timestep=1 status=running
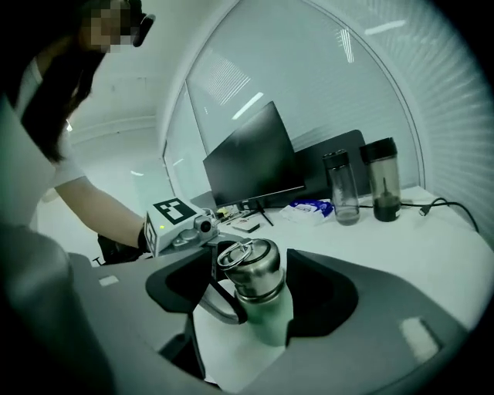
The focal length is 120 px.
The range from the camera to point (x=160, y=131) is 203.0 centimeters.
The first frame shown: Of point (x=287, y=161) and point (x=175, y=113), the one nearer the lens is point (x=287, y=161).
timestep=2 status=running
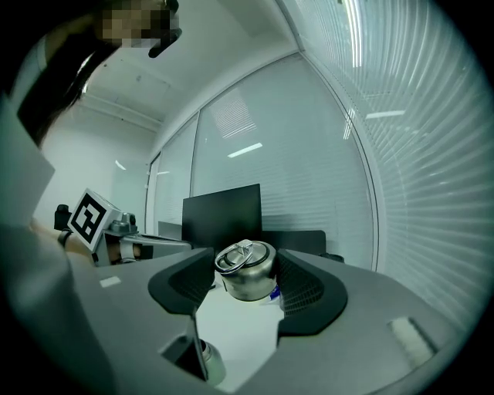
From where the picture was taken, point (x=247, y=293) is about 7.4 centimeters away.
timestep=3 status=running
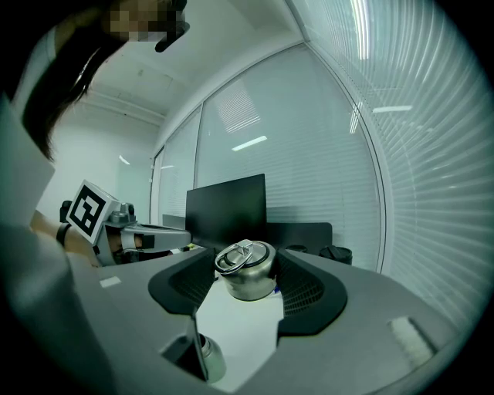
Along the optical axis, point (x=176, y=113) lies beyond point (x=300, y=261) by 165.4 centimeters.
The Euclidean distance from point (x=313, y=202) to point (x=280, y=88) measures 77.3 centimeters.
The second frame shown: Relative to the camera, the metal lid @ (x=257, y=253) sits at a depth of 8.4 centimeters.
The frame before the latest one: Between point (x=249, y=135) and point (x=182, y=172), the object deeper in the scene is point (x=182, y=172).
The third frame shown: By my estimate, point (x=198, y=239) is 65.7 centimeters from the camera.
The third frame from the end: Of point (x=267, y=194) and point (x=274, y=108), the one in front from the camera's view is point (x=274, y=108).
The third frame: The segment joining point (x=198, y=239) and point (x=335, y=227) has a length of 73.0 centimeters.
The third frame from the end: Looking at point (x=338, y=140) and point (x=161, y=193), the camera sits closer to point (x=338, y=140).
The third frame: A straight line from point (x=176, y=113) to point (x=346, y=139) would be 251.6 centimeters long.
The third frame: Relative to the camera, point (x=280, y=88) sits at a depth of 62.1 centimeters.
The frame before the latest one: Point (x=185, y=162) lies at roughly 121.3 centimeters from the camera.
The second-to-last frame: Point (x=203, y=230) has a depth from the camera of 62.6 centimeters.
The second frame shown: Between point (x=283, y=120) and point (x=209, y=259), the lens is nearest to point (x=209, y=259).
